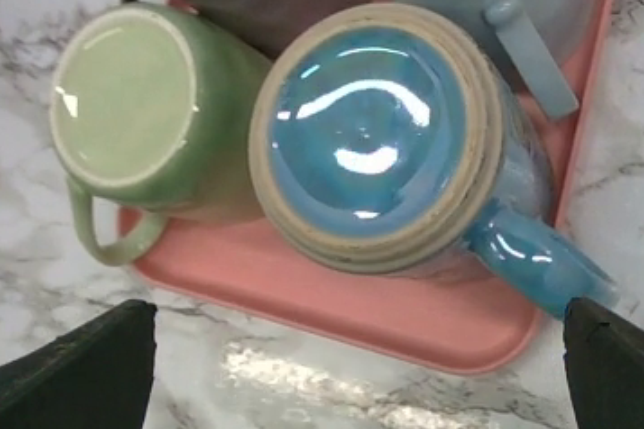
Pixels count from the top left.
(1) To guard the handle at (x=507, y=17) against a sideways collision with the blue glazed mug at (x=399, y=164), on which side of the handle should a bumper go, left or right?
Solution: left
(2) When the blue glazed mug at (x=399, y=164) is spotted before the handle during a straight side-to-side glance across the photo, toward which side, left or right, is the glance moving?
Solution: right
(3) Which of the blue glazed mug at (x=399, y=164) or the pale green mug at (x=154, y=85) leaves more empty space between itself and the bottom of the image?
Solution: the pale green mug
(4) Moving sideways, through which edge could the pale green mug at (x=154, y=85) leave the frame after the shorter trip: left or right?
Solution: left
